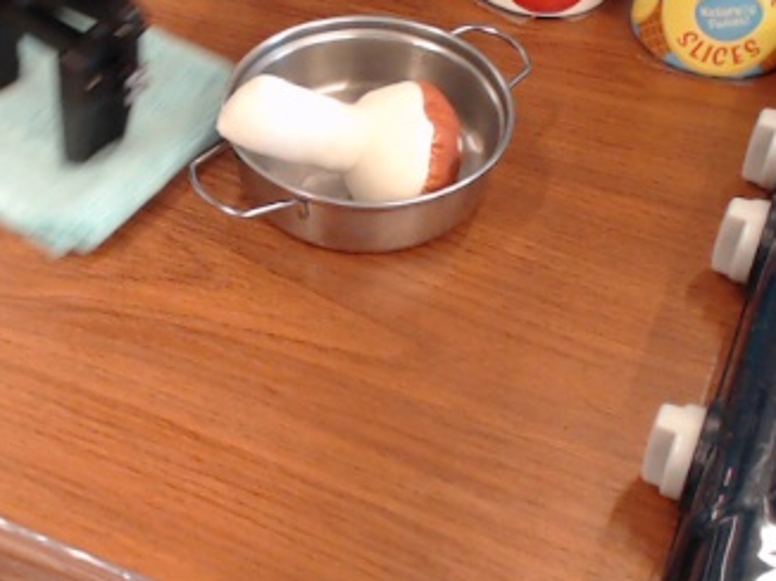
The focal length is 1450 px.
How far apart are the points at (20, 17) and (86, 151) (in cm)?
5.2
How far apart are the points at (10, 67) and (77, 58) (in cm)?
8.0
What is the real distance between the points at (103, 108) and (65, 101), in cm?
1.9
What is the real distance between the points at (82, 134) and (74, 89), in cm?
1.9
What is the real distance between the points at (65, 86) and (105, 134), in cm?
3.3
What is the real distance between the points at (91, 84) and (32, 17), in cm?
3.7
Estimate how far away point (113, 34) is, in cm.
48.2
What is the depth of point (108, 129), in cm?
52.0
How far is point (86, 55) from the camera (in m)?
0.478
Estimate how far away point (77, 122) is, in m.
0.498
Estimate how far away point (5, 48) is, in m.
0.544
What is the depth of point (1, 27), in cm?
53.7
